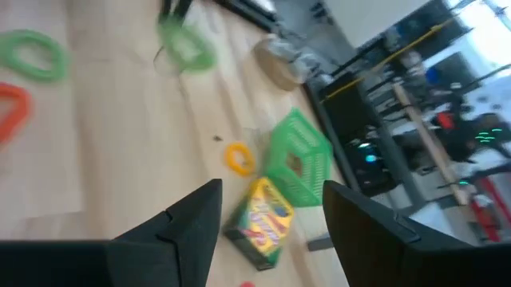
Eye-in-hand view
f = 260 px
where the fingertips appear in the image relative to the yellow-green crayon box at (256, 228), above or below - above
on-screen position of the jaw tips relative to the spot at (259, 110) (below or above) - below
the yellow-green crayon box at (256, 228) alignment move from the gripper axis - 0.008 metres left / 0.144 metres down
